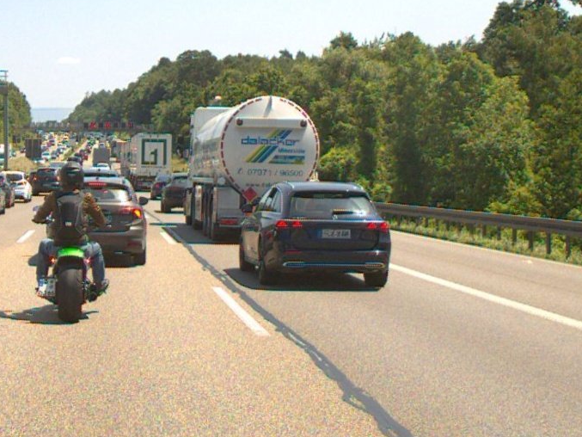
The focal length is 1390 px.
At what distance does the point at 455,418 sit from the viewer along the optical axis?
9.25 m

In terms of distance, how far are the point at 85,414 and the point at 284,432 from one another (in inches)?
51.7

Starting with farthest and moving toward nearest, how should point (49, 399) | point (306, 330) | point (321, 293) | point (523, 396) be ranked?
point (321, 293) > point (306, 330) > point (523, 396) > point (49, 399)

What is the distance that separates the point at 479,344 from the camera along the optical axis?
43.7 ft

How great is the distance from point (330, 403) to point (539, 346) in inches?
165

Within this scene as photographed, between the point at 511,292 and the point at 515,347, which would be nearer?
the point at 515,347

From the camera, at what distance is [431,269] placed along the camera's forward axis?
2450 centimetres

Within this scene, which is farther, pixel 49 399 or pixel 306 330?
pixel 306 330

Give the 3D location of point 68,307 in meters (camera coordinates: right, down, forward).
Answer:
(-2.32, 0.89, 14.36)

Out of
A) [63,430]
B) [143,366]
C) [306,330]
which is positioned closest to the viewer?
[63,430]

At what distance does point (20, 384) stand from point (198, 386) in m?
1.32

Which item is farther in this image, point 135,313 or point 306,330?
point 135,313

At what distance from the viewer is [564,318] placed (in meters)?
16.3

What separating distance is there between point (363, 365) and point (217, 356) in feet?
4.13

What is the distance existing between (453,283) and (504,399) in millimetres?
11266

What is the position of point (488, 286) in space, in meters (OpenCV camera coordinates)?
(2.84, 0.94, 20.54)

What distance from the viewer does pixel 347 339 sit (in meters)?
13.6

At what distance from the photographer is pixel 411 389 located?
10.5 m

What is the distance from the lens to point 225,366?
1150cm

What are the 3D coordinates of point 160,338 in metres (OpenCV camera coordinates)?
(-1.26, 1.09, 13.27)

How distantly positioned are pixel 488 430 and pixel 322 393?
5.50ft

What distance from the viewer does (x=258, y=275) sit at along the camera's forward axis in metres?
22.3

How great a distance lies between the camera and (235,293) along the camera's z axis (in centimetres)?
1866
